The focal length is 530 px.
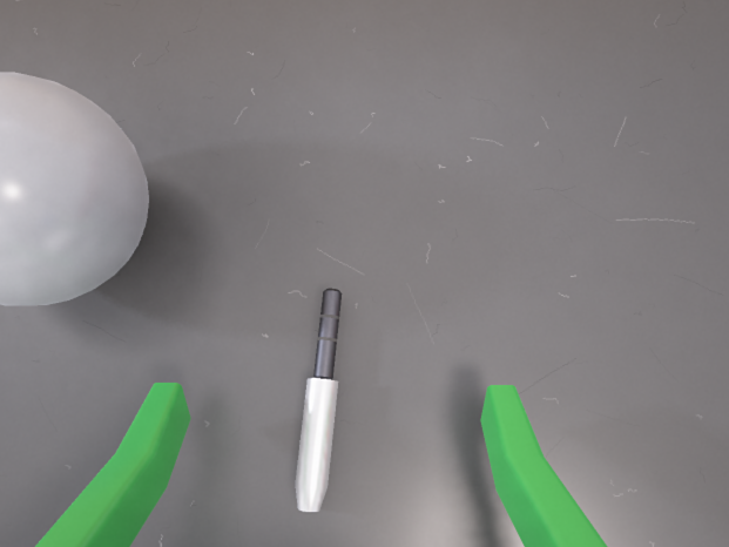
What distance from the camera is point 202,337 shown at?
180mm

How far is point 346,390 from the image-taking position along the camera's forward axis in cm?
17.4

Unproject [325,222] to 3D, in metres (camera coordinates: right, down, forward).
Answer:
(-0.014, -0.018, 0.190)

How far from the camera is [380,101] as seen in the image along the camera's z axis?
20.3 centimetres

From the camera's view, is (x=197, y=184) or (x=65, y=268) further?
(x=197, y=184)

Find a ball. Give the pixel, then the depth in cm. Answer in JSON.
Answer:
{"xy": [34, 190], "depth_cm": 13.1}

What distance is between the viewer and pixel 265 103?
0.668 feet

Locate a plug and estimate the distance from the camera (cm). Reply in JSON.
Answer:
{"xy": [319, 411], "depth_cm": 16.3}

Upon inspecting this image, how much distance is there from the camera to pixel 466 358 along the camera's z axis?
0.579 feet

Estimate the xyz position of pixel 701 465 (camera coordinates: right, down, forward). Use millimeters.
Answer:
(107, 61, 166)

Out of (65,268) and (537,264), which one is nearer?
(65,268)

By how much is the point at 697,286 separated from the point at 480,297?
0.244ft

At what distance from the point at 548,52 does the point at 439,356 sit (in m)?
0.13

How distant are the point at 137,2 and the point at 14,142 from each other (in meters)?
0.12

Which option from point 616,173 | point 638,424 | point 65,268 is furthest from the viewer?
point 616,173

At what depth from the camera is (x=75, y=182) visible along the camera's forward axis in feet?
0.45

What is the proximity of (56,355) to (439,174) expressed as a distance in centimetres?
14.7

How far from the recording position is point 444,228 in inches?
7.45

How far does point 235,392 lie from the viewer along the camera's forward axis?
17.5cm
